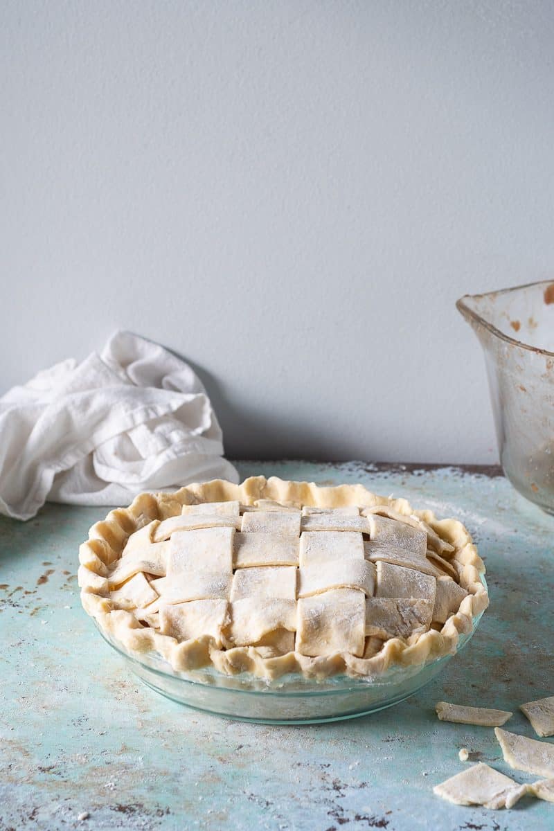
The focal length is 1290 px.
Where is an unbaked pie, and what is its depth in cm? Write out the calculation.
Location: (282, 579)
Endpoints: (79, 573), (484, 589)
Apparent size = sqrt((484 - 79)^2 + (589 - 573)^2) = 405 px
Physical size ≈ 25.0 cm
Distance from the camera = focal length * physical size / apparent size = 1290 * 25.0 / 405 = 79.6 cm
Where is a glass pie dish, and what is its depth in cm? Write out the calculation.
Location: (282, 690)
Endpoints: (133, 673), (432, 680)
Apparent size = sqrt((432 - 133)^2 + (680 - 673)^2) = 299 px
Physical size ≈ 17.6 cm
Distance from the camera = focal length * physical size / apparent size = 1290 * 17.6 / 299 = 75.9 cm
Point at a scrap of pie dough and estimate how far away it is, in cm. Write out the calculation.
Location: (481, 788)
Endpoints: (434, 786), (527, 790)
Apparent size = sqrt((527 - 434)^2 + (790 - 786)^2) = 93 px
Physical size ≈ 5.2 cm
Distance from the camera = focal length * physical size / apparent size = 1290 * 5.2 / 93 = 72.1 cm
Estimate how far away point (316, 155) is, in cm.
107.8
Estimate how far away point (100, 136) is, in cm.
108.3
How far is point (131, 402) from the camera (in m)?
1.089
